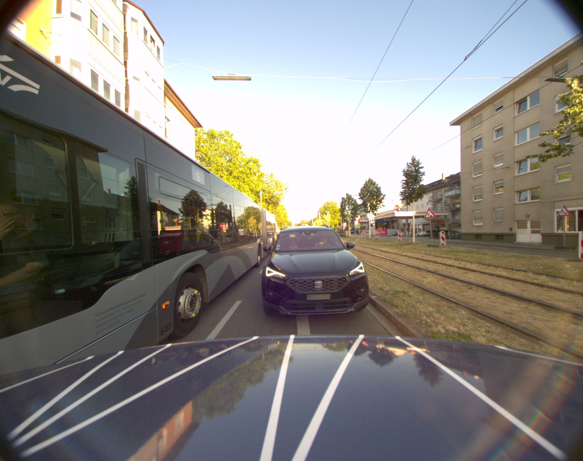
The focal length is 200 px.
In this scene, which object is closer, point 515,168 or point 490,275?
point 490,275

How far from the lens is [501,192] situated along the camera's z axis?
2015 centimetres

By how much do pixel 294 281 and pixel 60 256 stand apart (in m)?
2.48

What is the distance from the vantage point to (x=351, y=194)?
3735cm

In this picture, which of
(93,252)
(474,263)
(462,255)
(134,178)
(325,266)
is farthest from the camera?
(462,255)

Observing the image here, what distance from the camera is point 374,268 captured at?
841cm

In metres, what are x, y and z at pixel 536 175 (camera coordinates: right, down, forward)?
(20.52, -4.81, 17.22)

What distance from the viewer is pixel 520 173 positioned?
19101 mm

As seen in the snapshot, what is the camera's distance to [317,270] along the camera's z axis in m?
3.43

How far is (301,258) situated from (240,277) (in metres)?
2.60

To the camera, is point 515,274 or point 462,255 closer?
point 515,274

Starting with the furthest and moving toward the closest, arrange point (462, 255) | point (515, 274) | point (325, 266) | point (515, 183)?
point (515, 183)
point (462, 255)
point (515, 274)
point (325, 266)

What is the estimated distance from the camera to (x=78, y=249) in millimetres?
1683

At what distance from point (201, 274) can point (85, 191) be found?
2101mm

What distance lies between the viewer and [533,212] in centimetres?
1747

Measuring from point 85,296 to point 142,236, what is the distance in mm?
752

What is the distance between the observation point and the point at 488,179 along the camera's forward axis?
21316mm

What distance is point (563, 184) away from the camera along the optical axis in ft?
50.6

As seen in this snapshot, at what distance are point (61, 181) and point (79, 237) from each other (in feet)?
1.48

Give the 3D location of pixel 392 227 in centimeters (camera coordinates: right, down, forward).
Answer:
(3564, -206, 7336)

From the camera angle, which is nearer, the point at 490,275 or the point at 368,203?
the point at 490,275

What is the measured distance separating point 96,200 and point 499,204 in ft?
95.1

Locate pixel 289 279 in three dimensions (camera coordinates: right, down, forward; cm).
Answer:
(-4, 71, 313)
